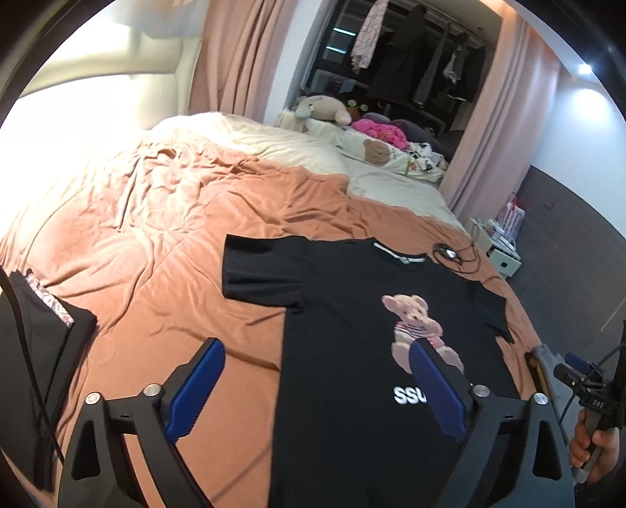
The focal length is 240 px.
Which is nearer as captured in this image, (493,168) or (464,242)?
(464,242)

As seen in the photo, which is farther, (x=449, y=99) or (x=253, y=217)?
(x=449, y=99)

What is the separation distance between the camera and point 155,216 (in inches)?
18.61

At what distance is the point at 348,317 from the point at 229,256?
0.264 m

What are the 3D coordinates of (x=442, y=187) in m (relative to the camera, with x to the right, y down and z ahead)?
(0.899, -0.578, 1.479)

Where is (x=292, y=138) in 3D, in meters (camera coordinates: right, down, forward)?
(-0.113, -0.622, 1.022)

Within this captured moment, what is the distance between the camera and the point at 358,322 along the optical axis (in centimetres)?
43.1

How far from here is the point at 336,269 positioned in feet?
1.749

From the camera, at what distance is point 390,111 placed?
1.713 metres

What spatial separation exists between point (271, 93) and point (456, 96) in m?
1.492

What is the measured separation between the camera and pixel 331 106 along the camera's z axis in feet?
4.240

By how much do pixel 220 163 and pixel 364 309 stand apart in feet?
2.153

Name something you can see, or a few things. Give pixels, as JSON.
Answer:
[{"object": "folded dark garment", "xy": [43, 332]}]

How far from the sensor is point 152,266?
380 mm

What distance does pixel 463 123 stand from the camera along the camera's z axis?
66.47 inches

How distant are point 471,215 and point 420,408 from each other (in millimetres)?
1715

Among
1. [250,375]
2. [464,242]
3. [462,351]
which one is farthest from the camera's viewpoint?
[464,242]

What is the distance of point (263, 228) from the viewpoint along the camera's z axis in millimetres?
564
